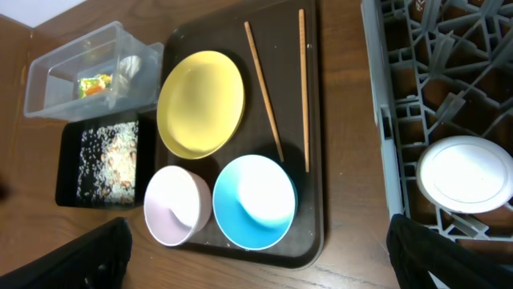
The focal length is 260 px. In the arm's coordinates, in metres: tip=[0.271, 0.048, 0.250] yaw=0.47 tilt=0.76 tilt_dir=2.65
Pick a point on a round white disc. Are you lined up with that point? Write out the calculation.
Round white disc: at (464, 173)
Where the gripper would land if it went straight down: (354, 204)
Offset right in the picture ≈ 0.093 m
Offset up in the picture ≈ 0.029 m
Picture right, in the arm's axes = (cos(yaw), sin(yaw)) = (cos(0.47), sin(0.47)) = (0.892, 0.453)
Picture up, in the arm's axes = (-sin(yaw), cos(yaw)) = (-0.453, 0.892)
Move = offset right × picture right + offset up × picture up = 0.093 × (0.892, 0.453) + 0.029 × (-0.453, 0.892) = (0.070, 0.068) m
Goal = tip + move = (0.271, 0.048) + (0.070, 0.068) = (0.341, 0.116) m
Length of the move = √(0.070² + 0.068²) = 0.098 m
Lined up (within 0.02 m)? 0.098 ≥ 0.02, so no
